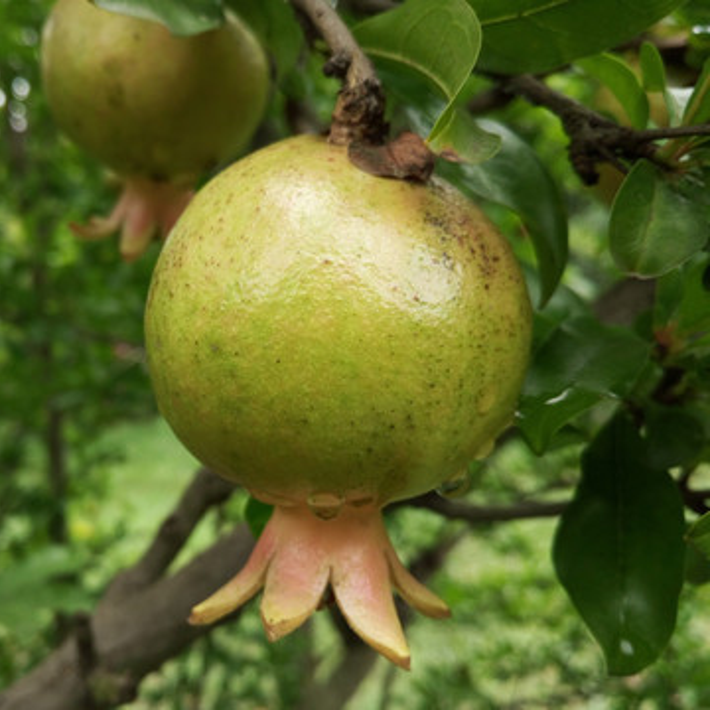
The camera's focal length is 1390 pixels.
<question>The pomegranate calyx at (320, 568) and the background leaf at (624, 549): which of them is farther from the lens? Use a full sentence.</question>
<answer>Between the background leaf at (624, 549) and the pomegranate calyx at (320, 568), the one that lies farther from the camera is the background leaf.</answer>
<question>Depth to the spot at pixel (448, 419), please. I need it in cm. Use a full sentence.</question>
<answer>Along the camera's viewing axis, the spot at pixel (448, 419) is 25.0 centimeters out.</answer>
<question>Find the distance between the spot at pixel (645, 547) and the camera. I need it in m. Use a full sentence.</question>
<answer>Along the camera's viewing axis, the spot at pixel (645, 547) is 0.301 meters out.</answer>
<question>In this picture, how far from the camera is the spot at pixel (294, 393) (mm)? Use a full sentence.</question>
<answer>From the viewpoint of this photo, the spot at pixel (294, 393) is 243 millimeters away.</answer>
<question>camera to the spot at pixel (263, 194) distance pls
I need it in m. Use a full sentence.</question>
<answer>The range from the camera to the spot at pixel (263, 194) is 0.252 meters.</answer>
